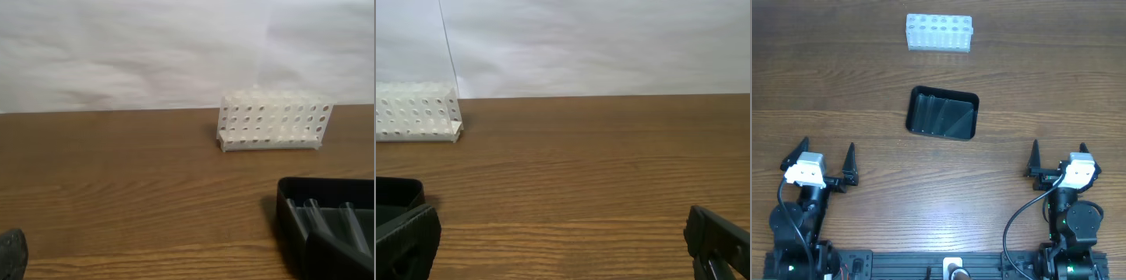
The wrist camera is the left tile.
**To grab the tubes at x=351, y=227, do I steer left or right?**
right

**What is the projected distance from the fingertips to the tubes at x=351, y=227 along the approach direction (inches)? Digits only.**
7.9

